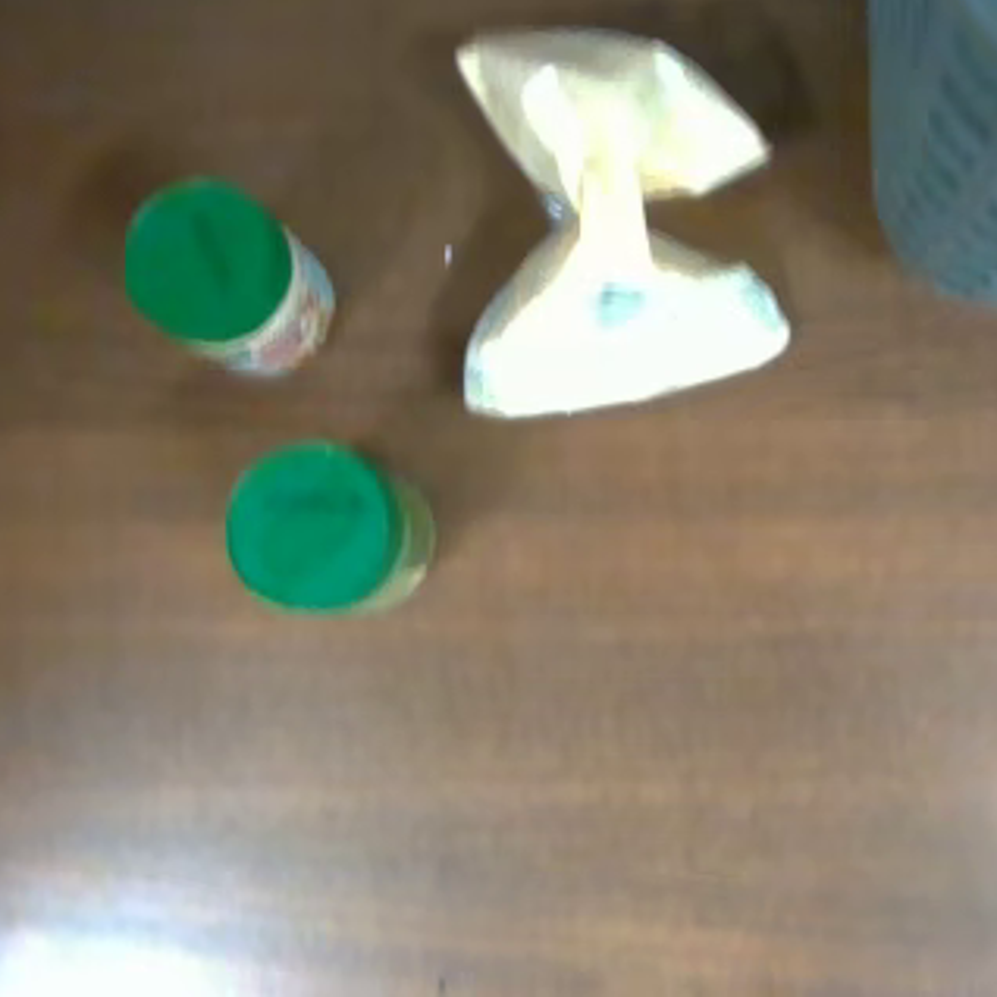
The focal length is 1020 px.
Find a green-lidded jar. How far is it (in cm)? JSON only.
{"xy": [230, 286], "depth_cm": 41.3}
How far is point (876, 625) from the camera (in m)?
0.435
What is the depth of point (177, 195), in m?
0.419
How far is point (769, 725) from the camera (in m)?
0.435
